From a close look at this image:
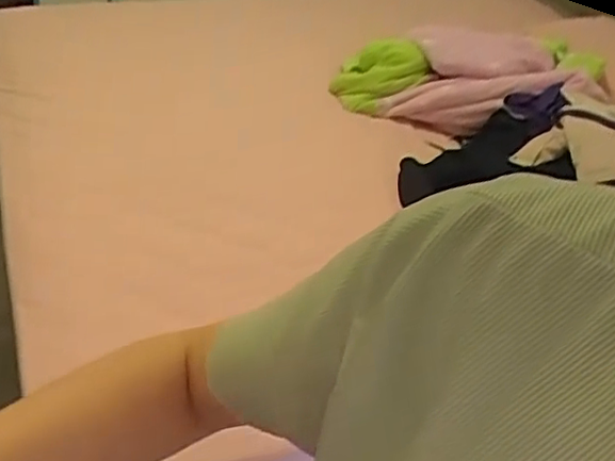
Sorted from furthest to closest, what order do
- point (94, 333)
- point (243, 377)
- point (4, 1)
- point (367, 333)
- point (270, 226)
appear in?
point (4, 1) → point (270, 226) → point (94, 333) → point (243, 377) → point (367, 333)

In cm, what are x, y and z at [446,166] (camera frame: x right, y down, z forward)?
(30.5, -14.1, 150.5)

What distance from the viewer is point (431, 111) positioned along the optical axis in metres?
1.673

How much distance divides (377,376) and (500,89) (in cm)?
154.7

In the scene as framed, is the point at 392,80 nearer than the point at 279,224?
No

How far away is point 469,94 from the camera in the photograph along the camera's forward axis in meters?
1.684

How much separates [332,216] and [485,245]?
139.7cm

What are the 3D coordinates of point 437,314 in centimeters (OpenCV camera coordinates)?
(4.8, 3.1, 25.2)

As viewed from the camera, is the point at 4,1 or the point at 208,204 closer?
the point at 208,204

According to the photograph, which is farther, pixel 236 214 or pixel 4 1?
pixel 4 1

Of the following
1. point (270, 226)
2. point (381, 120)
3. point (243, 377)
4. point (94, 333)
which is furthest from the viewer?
point (381, 120)

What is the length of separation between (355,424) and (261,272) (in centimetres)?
119.9

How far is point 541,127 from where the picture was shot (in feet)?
4.497

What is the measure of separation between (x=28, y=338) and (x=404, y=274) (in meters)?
1.178

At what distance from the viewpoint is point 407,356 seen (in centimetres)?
26.2

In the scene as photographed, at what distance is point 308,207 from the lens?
1583 millimetres

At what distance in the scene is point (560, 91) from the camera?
4.746 ft

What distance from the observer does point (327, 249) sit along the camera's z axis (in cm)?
165.3

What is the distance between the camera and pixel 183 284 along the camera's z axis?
1411mm

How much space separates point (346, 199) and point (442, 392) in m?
1.421

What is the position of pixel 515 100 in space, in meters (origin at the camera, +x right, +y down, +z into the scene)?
(0.467, -0.292, 1.536)

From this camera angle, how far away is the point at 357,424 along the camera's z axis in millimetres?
283

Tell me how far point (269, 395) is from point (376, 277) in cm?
12.6
